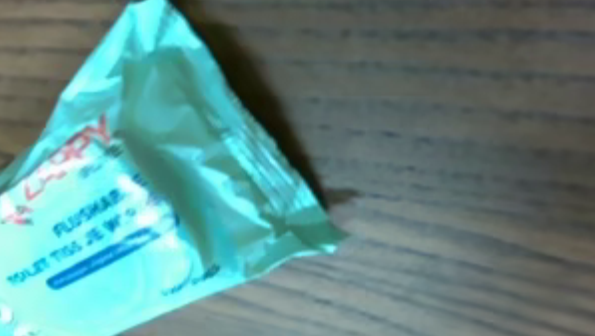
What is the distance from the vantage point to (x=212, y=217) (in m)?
0.162

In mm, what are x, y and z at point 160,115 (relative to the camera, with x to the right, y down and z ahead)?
(-33, -13, 155)

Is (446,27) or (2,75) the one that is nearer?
(446,27)

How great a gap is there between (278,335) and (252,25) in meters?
0.097

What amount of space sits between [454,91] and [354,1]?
30mm

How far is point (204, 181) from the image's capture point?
160 mm

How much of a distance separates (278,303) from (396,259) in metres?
0.039

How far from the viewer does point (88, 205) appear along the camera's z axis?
0.153 m

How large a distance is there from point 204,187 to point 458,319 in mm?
81

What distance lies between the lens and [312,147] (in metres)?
0.170

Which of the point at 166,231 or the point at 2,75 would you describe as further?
the point at 2,75

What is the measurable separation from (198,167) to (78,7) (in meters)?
0.053

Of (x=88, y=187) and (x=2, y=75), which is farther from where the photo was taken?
(x=2, y=75)

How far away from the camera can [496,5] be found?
0.486ft

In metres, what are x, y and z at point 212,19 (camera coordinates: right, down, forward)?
(-0.021, -0.036, 0.159)

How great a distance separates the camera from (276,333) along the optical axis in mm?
202

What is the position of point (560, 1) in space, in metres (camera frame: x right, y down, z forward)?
(0.051, -0.033, 0.146)

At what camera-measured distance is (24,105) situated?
181mm

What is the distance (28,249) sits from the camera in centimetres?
16.2

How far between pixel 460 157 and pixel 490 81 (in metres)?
0.019

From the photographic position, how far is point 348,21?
0.507ft
